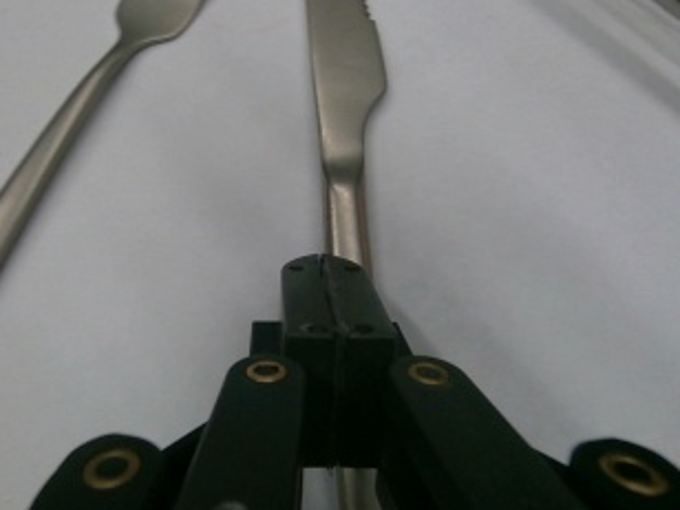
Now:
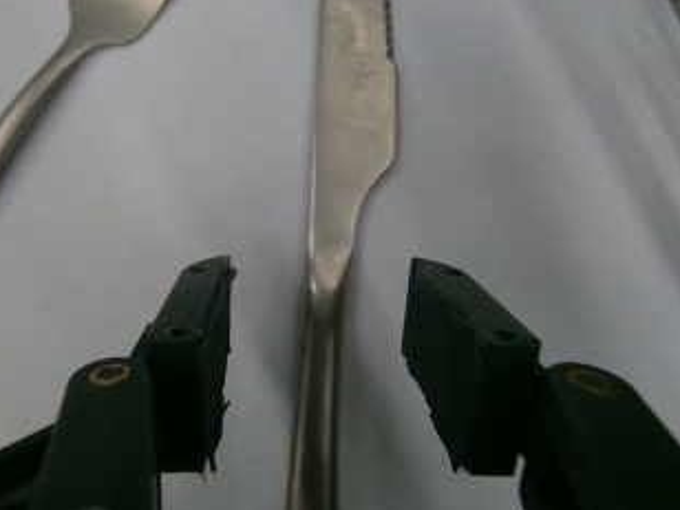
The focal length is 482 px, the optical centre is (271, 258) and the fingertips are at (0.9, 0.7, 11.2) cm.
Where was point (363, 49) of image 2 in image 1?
[345, 13]
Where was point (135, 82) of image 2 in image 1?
[184, 64]
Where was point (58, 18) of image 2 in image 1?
[108, 35]
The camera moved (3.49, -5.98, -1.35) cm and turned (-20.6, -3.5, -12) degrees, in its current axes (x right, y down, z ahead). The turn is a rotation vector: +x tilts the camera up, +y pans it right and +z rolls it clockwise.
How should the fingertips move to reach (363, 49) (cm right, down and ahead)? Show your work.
Same point in image 1: (345, 13)
Lens distortion: small
Without the rotation = (345, 13) rotated by (20.6, 3.5, 12) degrees = (492, -240)
Shift in y = -240 - 49 = -289 px
Pixels from centre = -240 - 258 = -498 px
Depth = (focal length · move down - pixels from centre · move ahead) / shift = (482 · (-5.98) - (-498) · (-1.35)) / (-289) = (-2882.36 - 672.3) / (-289) = -3554.66 / (-289) = 12.3 cm
Right of the camera = (x - centre x) · depth / focal length = (363 - 271) · 12.3 / 482 = 2.3 cm
Down from the camera = (y - centre y) · depth / focal length = (49 - 258) · 12.3 / 482 = -5.3 cm
Offset = (right, down, depth) - fingertips = (2.3, -5.3, 12.3) - (0.9, 0.7, 11.2) = (1.4, -6.0, 1.1) cm
Between the fingers? no
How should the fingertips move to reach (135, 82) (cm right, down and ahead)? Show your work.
Same point in image 1: (184, 64)
Lens distortion: small
Without the rotation = (184, 64) rotated by (20.6, 3.5, 12) degrees = (270, -196)
Shift in y = -196 - 82 = -278 px
Pixels from centre = -196 - 258 = -454 px
Depth = (focal length · move down - pixels from centre · move ahead) / shift = (482 · (-5.98) - (-454) · (-1.35)) / (-278) = (-2882.36 - 612.9) / (-278) = -3495.26 / (-278) = 12.6 cm
Right of the camera = (x - centre x) · depth / focal length = (135 - 271) · 12.6 / 482 = -3.6 cm
Down from the camera = (y - centre y) · depth / focal length = (82 - 258) · 12.6 / 482 = -4.6 cm
Offset = (right, down, depth) - fingertips = (-3.6, -4.6, 12.6) - (0.9, 0.7, 11.2) = (-4.5, -5.3, 1.4) cm
Between the fingers? no
